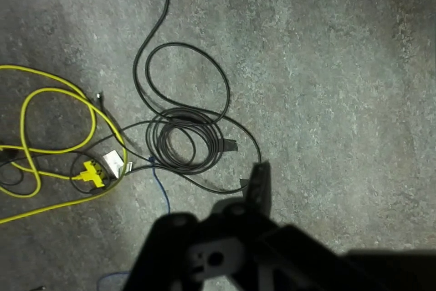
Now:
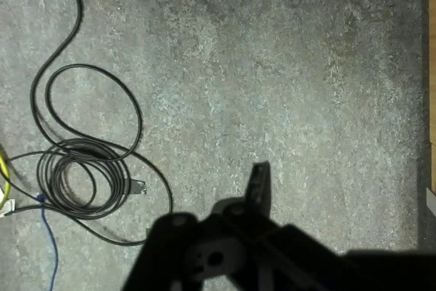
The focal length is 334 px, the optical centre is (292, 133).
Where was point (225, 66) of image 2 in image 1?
[300, 33]
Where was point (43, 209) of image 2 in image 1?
[154, 168]
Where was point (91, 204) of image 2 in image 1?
[193, 161]
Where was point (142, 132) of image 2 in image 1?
[230, 98]
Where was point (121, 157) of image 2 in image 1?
[215, 121]
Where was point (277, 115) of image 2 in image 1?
[350, 74]
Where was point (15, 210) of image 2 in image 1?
[131, 170]
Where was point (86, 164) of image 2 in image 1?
[185, 129]
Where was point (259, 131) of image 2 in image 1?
[334, 89]
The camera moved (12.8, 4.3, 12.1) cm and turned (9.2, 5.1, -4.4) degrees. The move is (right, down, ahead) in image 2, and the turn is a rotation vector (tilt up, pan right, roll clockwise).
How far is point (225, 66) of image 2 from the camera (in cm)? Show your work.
Match in image 1: (300, 33)
Lens distortion: small
With the camera's turn undone = (300, 33) rotated by (-9.2, -5.1, 4.4) degrees = (276, 89)
Disparity in x = 276 - 225 = 51 px
Pixels from centre = 276 - 292 = -16 px
Depth = (focal length * move right - pixels from centre * move ahead) / disparity = (334 * 12.8 - (-16) * 12.1) / 51 = (4275.2 - (-193.6)) / 51 = 4468.8 / 51 = 87.6 cm
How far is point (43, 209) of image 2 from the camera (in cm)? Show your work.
Match in image 1: (154, 168)
Lens distortion: small
With the camera's turn undone = (154, 168) rotated by (-9.2, -5.1, 4.4) degrees = (108, 214)
Disparity in x = 108 - 43 = 65 px
Pixels from centre = 108 - 292 = -184 px
Depth = (focal length * move right - pixels from centre * move ahead) / disparity = (334 * 12.8 - (-184) * 12.1) / 65 = (4275.2 - (-2226.4)) / 65 = 6501.6 / 65 = 100.0 cm
